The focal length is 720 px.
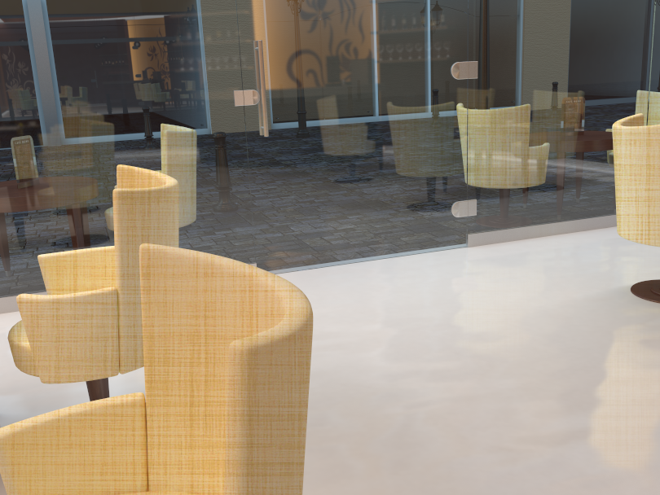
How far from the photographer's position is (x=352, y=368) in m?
3.38

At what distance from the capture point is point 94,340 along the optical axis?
248 cm

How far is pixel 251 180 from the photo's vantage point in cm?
479

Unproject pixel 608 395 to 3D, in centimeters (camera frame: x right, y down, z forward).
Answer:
(116, 62, 300)

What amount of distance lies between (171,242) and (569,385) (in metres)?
1.78

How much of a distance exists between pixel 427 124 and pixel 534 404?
2666 millimetres

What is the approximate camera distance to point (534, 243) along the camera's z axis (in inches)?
216

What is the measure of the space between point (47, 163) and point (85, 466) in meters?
3.13

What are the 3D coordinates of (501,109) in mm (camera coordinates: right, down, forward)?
(1259, -1013, 5315)

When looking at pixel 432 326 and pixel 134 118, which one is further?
pixel 134 118

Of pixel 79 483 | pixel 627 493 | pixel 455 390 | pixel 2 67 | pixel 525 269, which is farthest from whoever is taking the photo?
pixel 525 269

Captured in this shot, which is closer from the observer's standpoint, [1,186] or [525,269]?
[1,186]

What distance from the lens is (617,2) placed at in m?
5.45

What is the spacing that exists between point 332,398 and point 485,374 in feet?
2.35

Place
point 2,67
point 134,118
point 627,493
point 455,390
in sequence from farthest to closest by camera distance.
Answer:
point 134,118
point 2,67
point 455,390
point 627,493

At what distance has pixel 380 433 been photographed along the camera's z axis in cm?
277

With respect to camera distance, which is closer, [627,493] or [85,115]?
[627,493]

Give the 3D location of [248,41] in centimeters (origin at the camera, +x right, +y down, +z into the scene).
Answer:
(-52, -130, 459)

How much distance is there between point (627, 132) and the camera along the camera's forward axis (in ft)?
12.8

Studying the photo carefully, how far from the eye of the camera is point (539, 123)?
17.9ft

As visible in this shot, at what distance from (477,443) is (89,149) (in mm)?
2967

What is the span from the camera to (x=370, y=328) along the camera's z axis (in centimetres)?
389

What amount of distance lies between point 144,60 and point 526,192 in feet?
9.71
